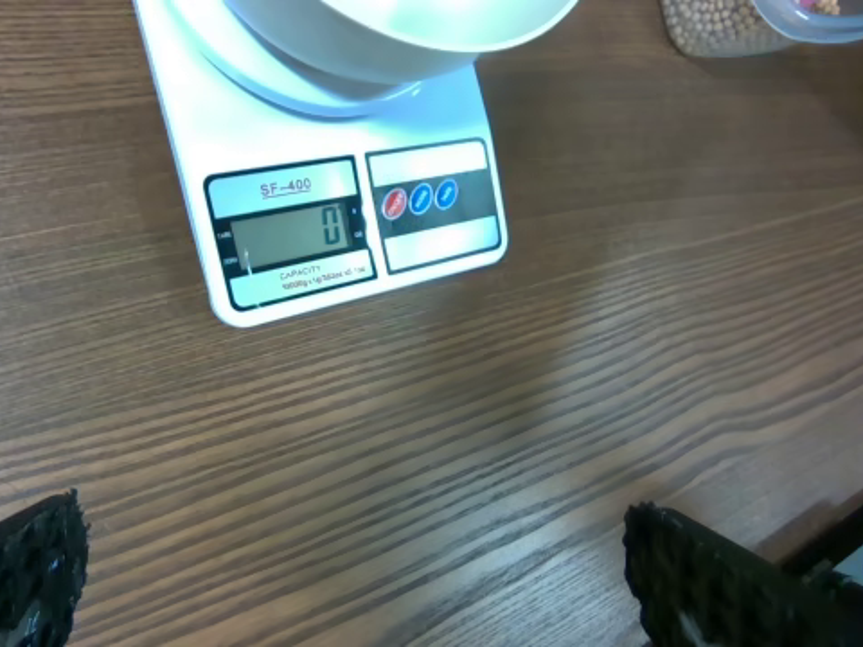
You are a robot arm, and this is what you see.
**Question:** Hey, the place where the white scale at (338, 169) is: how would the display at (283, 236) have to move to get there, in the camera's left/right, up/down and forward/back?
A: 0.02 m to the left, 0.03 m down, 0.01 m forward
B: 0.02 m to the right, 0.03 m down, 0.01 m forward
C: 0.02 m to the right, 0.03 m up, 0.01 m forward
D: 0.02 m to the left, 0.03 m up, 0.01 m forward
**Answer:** C

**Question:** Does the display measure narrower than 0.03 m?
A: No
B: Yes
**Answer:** B

